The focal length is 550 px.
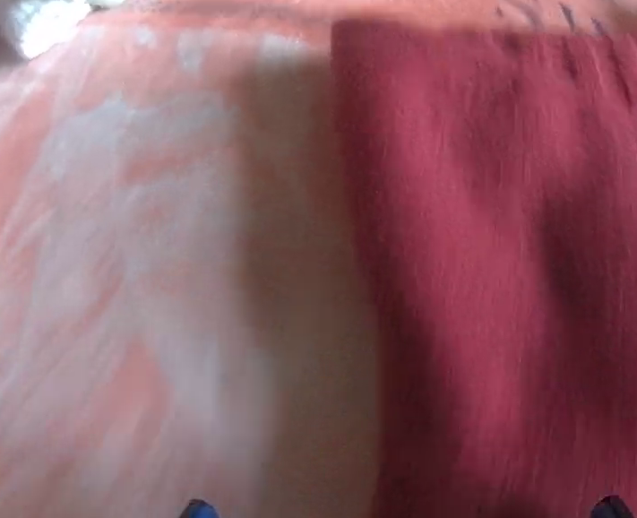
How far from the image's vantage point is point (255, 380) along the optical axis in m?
0.16

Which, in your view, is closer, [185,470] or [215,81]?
[185,470]

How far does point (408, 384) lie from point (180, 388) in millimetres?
69

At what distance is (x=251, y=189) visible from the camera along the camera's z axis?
19.7 centimetres

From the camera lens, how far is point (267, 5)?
0.843ft

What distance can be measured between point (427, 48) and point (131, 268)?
128 millimetres

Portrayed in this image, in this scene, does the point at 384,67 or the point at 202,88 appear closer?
the point at 384,67

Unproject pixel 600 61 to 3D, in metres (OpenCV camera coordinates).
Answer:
(0.121, -0.094, 0.213)

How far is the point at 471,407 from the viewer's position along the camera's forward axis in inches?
5.16

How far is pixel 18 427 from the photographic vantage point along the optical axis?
0.509ft

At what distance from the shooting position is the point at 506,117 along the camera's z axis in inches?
7.45

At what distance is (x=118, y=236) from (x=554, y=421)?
0.513ft

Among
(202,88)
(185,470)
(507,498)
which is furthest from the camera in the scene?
(202,88)

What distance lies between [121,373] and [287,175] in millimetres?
89

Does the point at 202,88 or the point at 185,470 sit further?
the point at 202,88

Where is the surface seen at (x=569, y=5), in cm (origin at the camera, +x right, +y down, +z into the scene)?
(12.9, -14.5, 25.8)

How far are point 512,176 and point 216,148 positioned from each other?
110 millimetres

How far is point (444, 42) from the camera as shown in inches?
7.58

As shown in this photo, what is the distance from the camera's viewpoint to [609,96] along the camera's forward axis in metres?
0.20

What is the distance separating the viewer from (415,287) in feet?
0.48

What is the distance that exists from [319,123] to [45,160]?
4.68 inches

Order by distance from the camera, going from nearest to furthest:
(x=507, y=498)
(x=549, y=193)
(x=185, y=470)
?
(x=507, y=498) < (x=185, y=470) < (x=549, y=193)

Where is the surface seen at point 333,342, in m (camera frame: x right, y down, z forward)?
(0.004, 0.025, 0.164)
